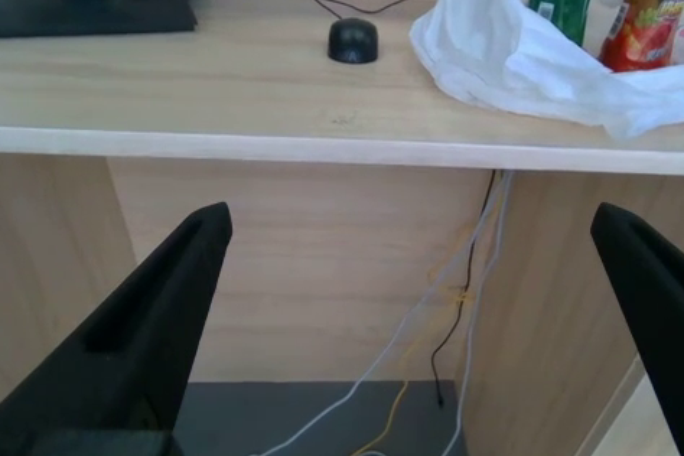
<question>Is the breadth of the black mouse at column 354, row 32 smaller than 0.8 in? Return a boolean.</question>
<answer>False</answer>
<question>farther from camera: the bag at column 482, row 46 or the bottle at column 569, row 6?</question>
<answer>The bottle.</answer>
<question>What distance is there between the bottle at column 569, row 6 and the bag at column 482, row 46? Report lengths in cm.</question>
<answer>approx 14.4 cm</answer>
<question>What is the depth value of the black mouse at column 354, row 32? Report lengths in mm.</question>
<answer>The black mouse at column 354, row 32 sits about 459 mm away.</answer>
